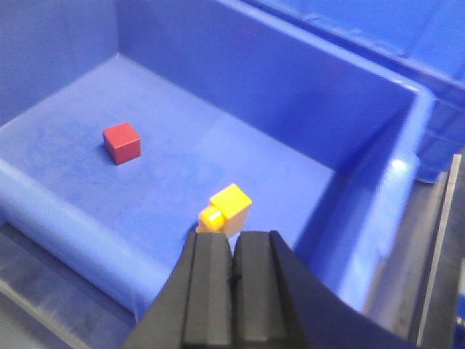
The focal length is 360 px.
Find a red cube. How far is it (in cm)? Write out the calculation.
Pixel: (121, 139)
Endpoints: (115, 126), (129, 159)
Span in pixels = √((129 − 115)² + (159 − 126)²) = 36 px
Physical span ≈ 4.6 cm
Distance from the camera = focal length × physical span / span in pixels = 360 × 4.6 / 36 = 46.0 cm
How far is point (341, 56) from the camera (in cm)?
41.8
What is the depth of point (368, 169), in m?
0.40
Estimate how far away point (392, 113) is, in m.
0.42
